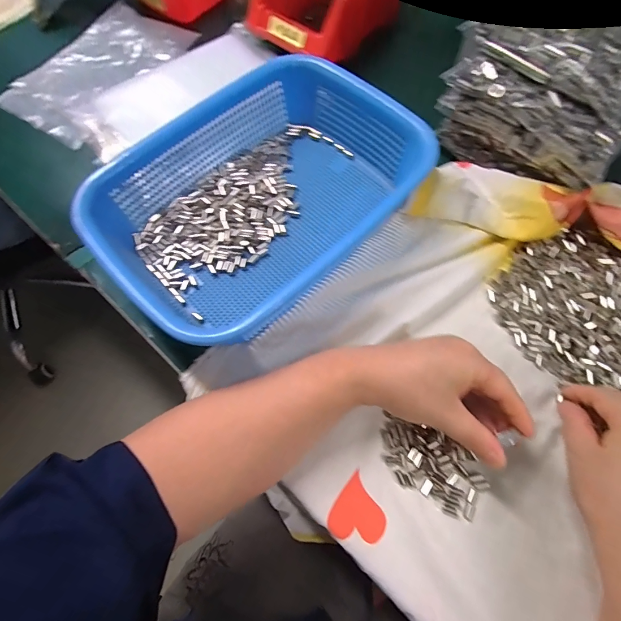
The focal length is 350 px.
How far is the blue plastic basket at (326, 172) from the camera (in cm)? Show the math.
Endpoints: (135, 306), (382, 91)
Real span ≈ 30.7 cm
Apparent span = √((382 - 135)² + (306 - 91)²) = 327 px
Depth = focal length · real span / apparent span = 350 · 30.7 / 327 = 32.9 cm
